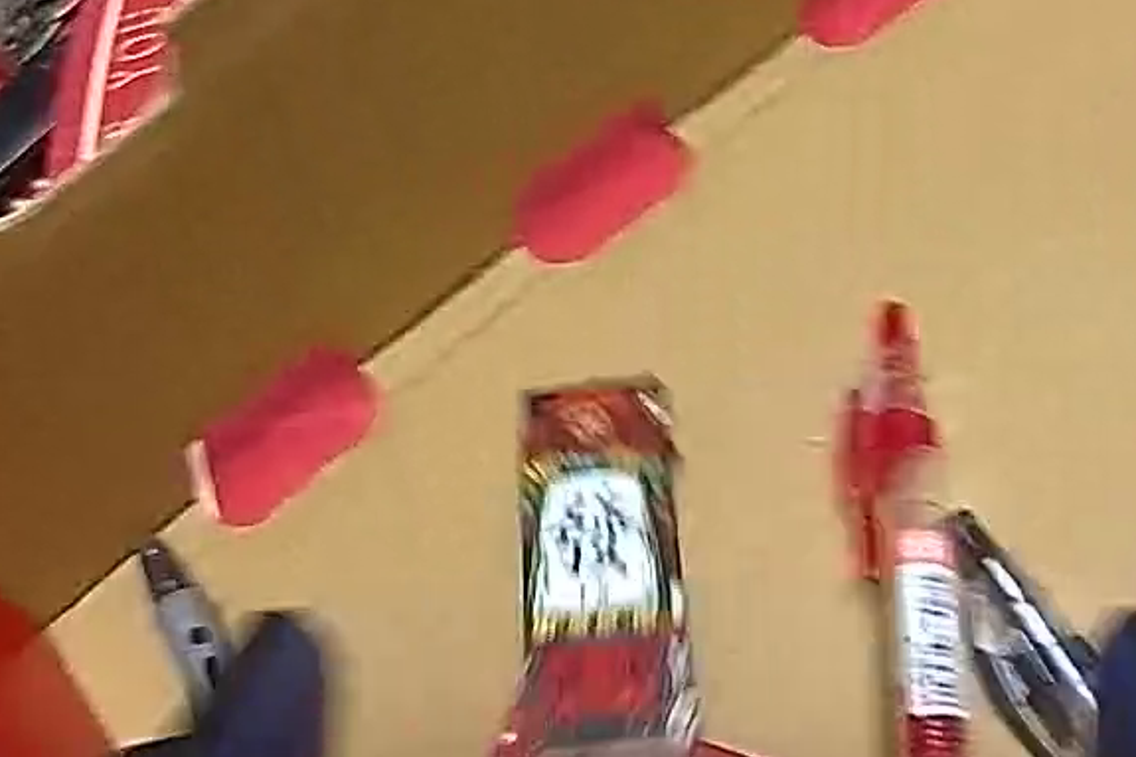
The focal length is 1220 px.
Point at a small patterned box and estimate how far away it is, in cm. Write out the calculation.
Position in the image: (605, 589)
Edges: (521, 584), (683, 570)
Size in pixels = √((683 − 521)² + (584 − 570)²) = 163 px
Actual size ≈ 2.4 cm
Depth = focal length × actual size ÷ size in pixels = 1220 × 2.4 ÷ 163 = 18.0 cm
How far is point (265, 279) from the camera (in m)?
0.192
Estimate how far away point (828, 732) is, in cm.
17.9
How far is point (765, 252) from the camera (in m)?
0.230
